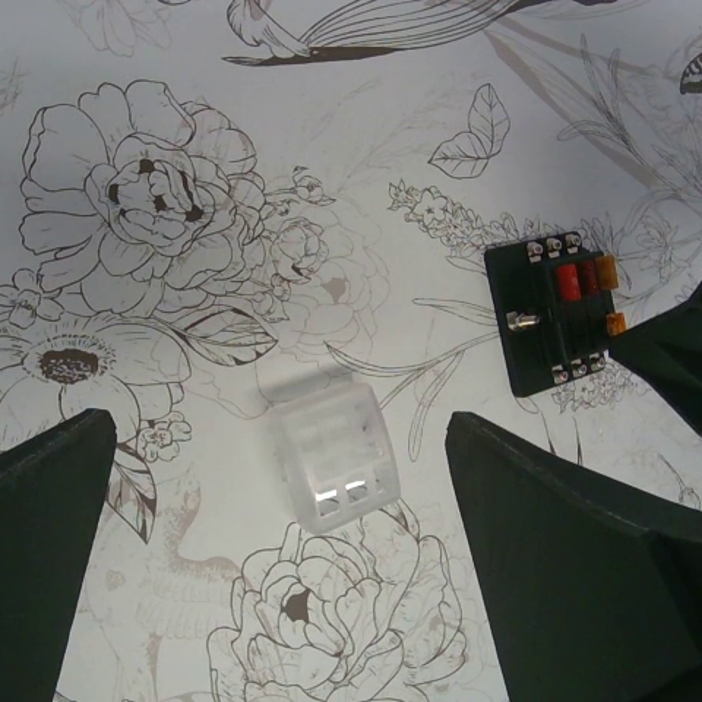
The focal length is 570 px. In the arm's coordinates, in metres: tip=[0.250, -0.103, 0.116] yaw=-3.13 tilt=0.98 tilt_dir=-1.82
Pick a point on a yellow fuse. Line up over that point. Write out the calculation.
Yellow fuse: at (604, 263)
Spot straight below the gripper: (180, 406)
Error right in the image: about 0.226 m
Error up in the image: about 0.075 m
Image right, in the arm's axes = (cos(yaw), sin(yaw)) = (cos(-3.13), sin(-3.13)) = (-1.000, -0.012)
Image up, in the arm's axes = (-sin(yaw), cos(yaw)) = (0.012, -1.000)
Move = error right * image right + error up * image up = 0.226 * (-1.000, -0.012) + 0.075 * (0.012, -1.000) = (-0.225, -0.078) m
Goal = tip + move = (0.250, -0.103) + (-0.225, -0.078) = (0.025, -0.181) m
Length of the move = sqrt((-0.225)^2 + (-0.078)^2) = 0.238 m
Lined up to begin with (within 0.02 m)? 0.238 >= 0.02, so no
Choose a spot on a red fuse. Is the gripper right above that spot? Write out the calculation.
Red fuse: at (569, 288)
Spot straight below the gripper: (180, 406)
Error right in the image: about 0.201 m
Error up in the image: about 0.060 m
Image right, in the arm's axes = (cos(yaw), sin(yaw)) = (cos(-3.13), sin(-3.13)) = (-1.000, -0.012)
Image up, in the arm's axes = (-sin(yaw), cos(yaw)) = (0.012, -1.000)
Move = error right * image right + error up * image up = 0.201 * (-1.000, -0.012) + 0.060 * (0.012, -1.000) = (-0.200, -0.062) m
Goal = tip + move = (0.250, -0.103) + (-0.200, -0.062) = (0.050, -0.165) m
Length of the move = sqrt((-0.200)^2 + (-0.062)^2) = 0.209 m
Lined up (within 0.02 m)? 0.209 >= 0.02, so no
